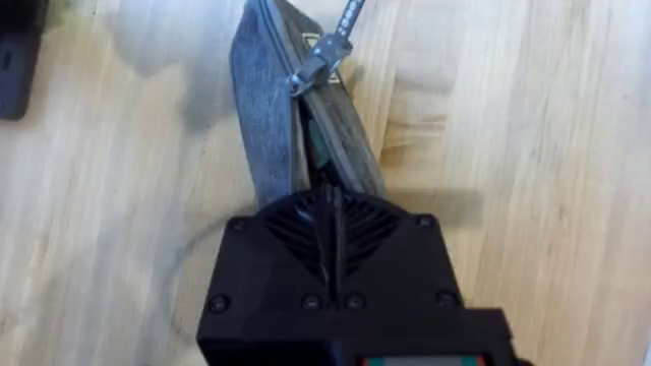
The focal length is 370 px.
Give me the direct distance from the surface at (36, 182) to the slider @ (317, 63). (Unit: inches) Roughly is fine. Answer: 10
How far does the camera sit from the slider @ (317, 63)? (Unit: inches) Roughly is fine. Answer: 8
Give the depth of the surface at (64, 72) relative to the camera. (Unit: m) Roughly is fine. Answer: 0.30
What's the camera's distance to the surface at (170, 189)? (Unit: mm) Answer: 297
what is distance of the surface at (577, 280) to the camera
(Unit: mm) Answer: 288
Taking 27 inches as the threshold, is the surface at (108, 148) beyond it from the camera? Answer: Nope.
